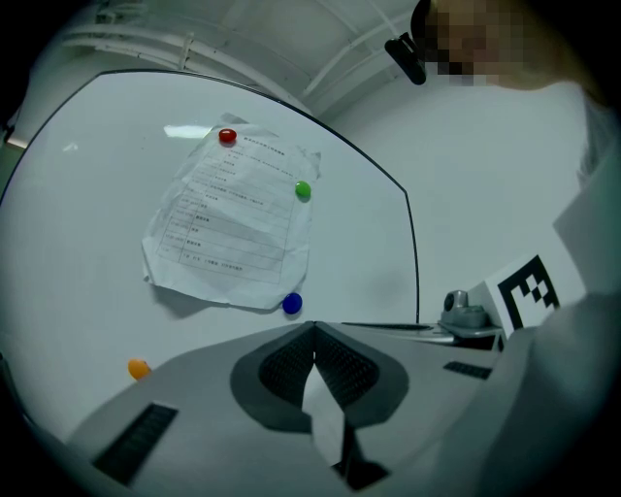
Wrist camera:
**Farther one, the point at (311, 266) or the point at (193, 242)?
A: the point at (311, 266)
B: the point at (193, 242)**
A

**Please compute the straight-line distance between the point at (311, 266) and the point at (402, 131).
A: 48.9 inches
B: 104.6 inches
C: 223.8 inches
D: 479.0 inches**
A

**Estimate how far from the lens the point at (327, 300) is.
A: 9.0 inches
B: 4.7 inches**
A

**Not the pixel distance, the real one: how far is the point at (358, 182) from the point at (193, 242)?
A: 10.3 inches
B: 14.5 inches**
B

